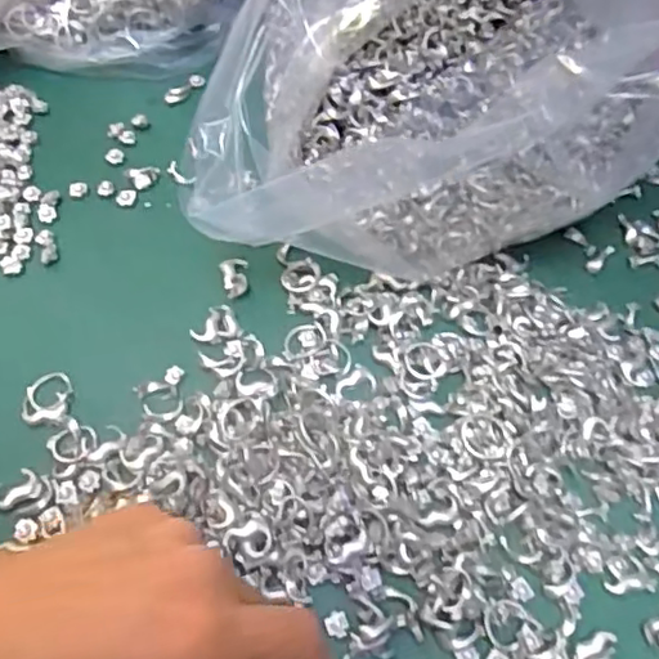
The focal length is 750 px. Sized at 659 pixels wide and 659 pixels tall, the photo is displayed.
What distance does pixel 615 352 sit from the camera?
377 millimetres

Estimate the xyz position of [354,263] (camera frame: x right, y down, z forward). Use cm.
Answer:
(1.3, -3.6, 39.3)

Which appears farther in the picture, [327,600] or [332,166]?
[332,166]

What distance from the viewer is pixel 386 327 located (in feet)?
1.232

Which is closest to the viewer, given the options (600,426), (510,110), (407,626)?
(407,626)

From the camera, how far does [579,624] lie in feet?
1.031

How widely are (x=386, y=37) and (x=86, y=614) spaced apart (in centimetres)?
31.7

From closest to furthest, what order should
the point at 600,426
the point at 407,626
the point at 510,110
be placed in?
1. the point at 407,626
2. the point at 600,426
3. the point at 510,110

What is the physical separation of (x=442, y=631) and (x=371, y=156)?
0.226 meters

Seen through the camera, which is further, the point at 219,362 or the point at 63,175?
the point at 63,175

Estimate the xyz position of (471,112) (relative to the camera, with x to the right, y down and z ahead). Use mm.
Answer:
(75, -114, 385)

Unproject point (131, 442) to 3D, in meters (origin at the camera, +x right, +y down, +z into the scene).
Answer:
(-0.089, 0.050, 0.342)

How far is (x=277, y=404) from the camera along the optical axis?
35.1cm

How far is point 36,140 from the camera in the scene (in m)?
0.426

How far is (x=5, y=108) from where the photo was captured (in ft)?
1.425

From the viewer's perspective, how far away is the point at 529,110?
386 millimetres

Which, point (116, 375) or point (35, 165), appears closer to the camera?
point (116, 375)

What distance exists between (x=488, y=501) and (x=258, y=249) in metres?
0.171

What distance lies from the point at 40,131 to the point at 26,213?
0.204 feet

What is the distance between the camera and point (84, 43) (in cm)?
44.4

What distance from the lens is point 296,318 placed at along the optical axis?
1.246ft

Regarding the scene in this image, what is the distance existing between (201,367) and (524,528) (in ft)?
0.537

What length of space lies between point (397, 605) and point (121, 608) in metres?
0.131
